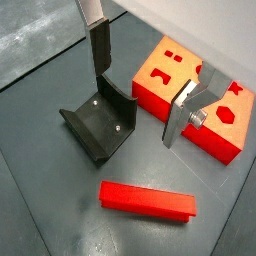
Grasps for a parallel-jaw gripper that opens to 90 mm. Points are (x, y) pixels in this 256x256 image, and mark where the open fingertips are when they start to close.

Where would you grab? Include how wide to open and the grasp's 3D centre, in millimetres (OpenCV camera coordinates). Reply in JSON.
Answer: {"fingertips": [[144, 222], [145, 187]], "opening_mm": 44, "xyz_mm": [34, 97, 265]}

